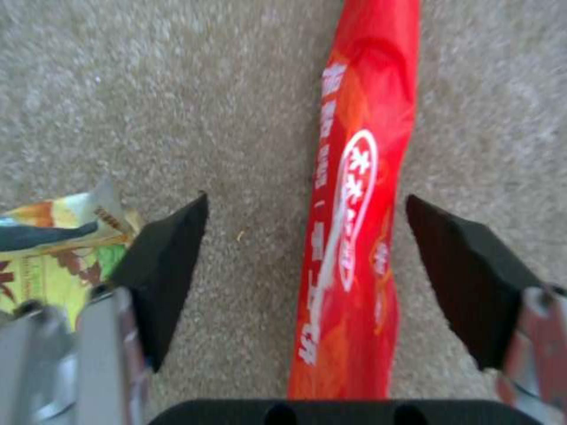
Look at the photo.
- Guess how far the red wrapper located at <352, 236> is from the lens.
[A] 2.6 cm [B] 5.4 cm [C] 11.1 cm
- [C] 11.1 cm
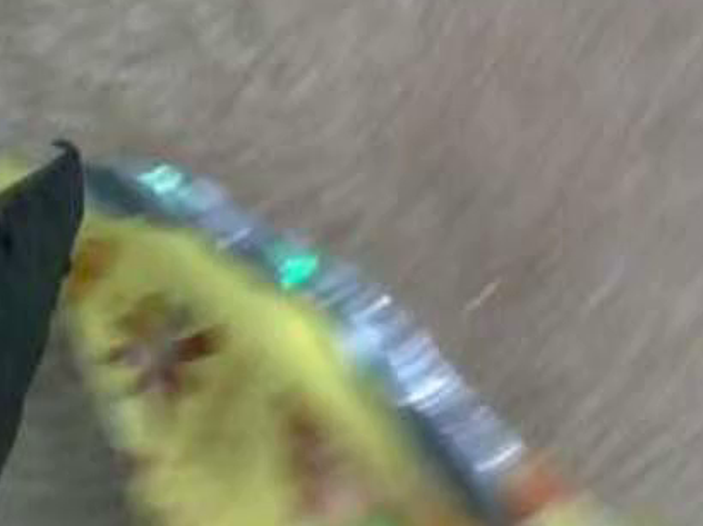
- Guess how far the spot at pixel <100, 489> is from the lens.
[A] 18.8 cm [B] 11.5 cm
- [A] 18.8 cm
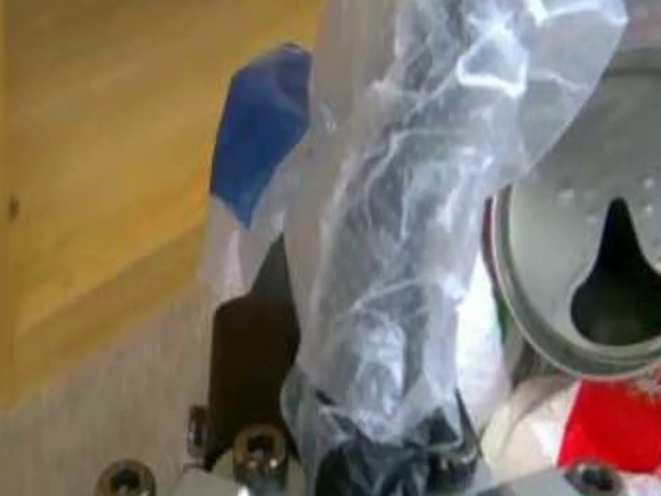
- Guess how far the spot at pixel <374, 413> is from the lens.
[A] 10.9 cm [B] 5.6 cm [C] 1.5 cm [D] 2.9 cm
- [A] 10.9 cm
